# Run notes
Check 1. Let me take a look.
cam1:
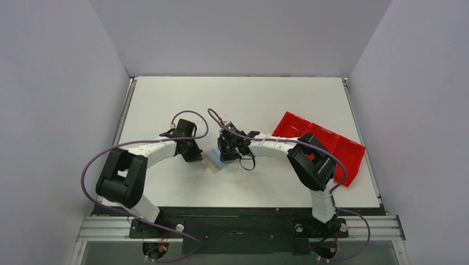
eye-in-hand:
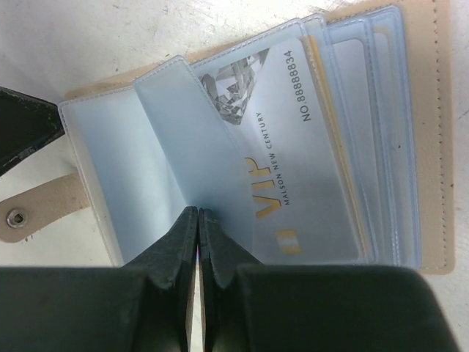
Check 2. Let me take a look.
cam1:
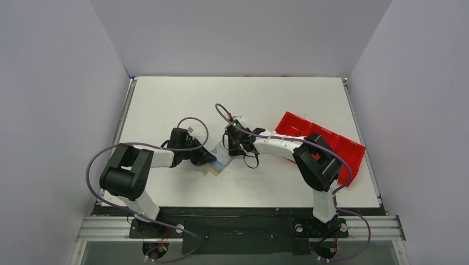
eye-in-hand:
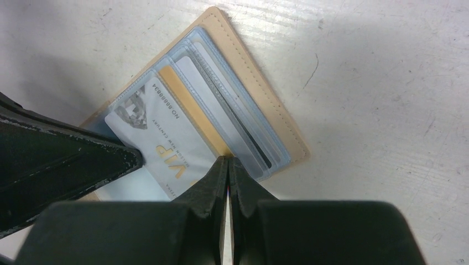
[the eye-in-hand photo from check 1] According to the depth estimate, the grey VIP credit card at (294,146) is 12.5 cm from the camera.
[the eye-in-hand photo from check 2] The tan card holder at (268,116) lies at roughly 14.5 cm from the camera.
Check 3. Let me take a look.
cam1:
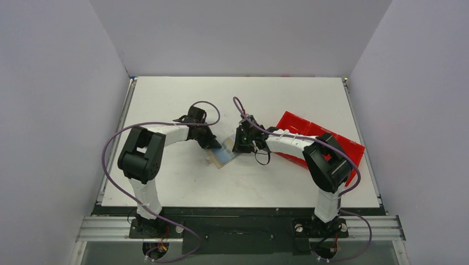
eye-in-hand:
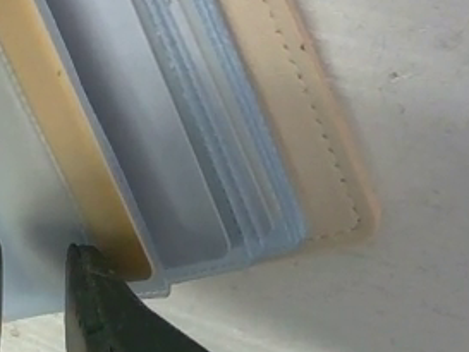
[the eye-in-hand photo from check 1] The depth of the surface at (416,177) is 12.4 cm.
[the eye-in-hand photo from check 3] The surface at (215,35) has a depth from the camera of 14.6 cm.
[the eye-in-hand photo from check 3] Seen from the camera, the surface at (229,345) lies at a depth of 16.9 cm.
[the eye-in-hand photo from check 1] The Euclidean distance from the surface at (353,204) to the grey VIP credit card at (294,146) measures 3.2 cm.
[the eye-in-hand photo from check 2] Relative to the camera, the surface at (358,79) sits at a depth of 12.9 cm.
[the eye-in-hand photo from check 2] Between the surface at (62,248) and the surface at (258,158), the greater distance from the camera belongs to the surface at (258,158).
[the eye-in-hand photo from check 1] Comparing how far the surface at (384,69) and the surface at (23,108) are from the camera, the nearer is the surface at (384,69).
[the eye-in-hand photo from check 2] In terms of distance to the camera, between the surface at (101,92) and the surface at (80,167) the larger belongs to the surface at (101,92).
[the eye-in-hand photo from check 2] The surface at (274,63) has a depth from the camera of 13.7 cm.
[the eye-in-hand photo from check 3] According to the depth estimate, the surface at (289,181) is 15.3 cm from the camera.
